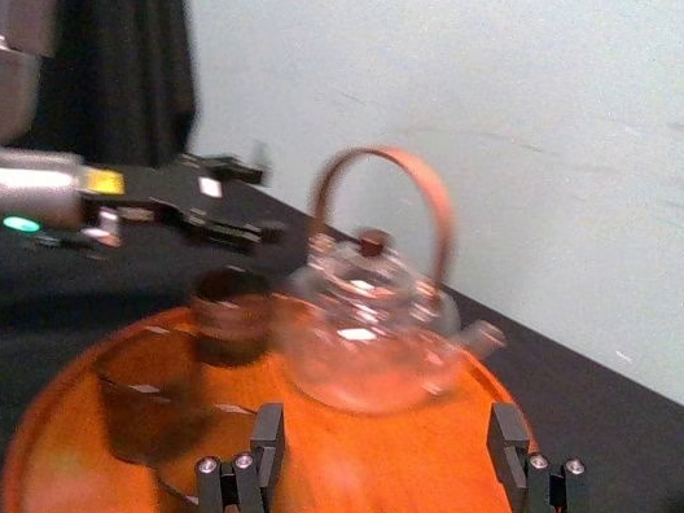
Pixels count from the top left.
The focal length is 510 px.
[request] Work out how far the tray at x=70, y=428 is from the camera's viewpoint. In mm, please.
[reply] About 342 millimetres.
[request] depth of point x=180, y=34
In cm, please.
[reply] About 96.6 centimetres.
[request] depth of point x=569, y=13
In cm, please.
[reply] About 44.5 centimetres.
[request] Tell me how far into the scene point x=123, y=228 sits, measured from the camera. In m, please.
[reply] About 0.690 metres.
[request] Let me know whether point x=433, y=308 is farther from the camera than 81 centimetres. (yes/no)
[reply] No.
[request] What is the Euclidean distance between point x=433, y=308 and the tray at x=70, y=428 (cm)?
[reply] About 25.6 centimetres.
